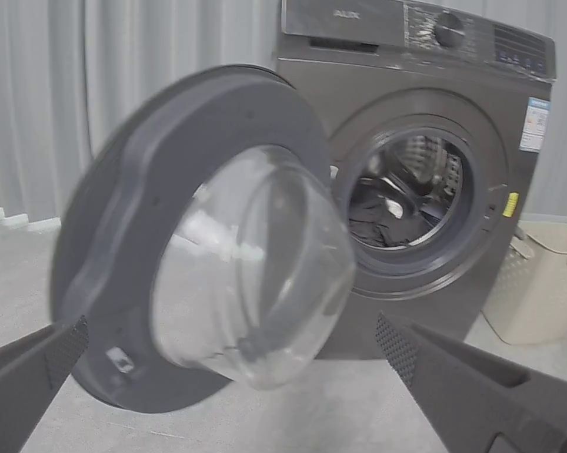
Find the real distance, not the image one, between the point at [127, 389] and the open door at [202, 234]. Use mm. A rough figure will do. -> 180 mm
Give the depth of the point at [39, 250] relative to the camera. Use mm. A rough figure will do. -> 985 mm
how far is it the point at [190, 269] to the point at [132, 211]
Use mm. A rough figure will do. -> 77 mm
How far apart are the point at [399, 96] and the point at [39, 250] in real space, point to point? Use mm. A rough figure will do. -> 1315 mm
how far away is the point at [497, 70] from the point at [363, 434]
Use mm. A rough figure will do. -> 786 mm
